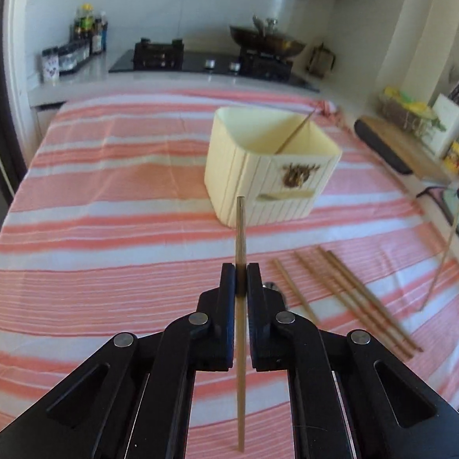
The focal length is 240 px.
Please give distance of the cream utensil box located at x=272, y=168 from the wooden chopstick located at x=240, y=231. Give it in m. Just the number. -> 0.151
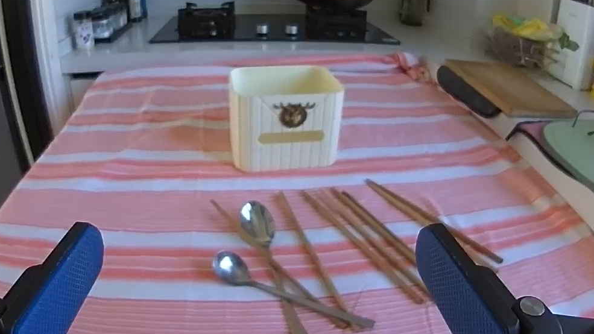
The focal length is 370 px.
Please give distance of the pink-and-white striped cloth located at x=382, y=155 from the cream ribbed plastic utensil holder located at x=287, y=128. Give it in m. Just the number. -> 0.185
